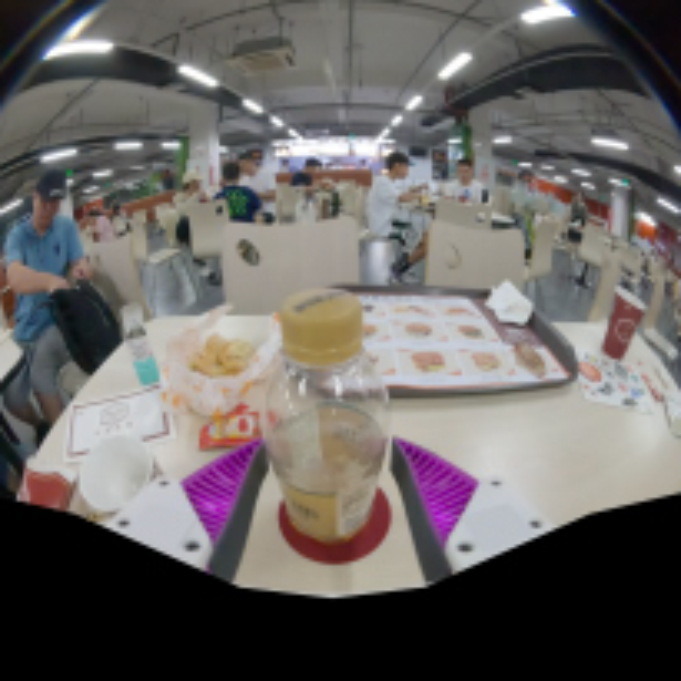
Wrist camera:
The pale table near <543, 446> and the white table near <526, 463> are four centimetres apart.
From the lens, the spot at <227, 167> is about one hundred eighty-three centimetres away.
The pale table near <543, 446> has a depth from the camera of twenty-four centimetres.
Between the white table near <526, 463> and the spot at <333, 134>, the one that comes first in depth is the white table near <526, 463>.
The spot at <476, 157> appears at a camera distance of five hundred centimetres.
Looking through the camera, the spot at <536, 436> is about twenty-five centimetres away.
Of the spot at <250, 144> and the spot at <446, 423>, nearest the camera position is the spot at <446, 423>.
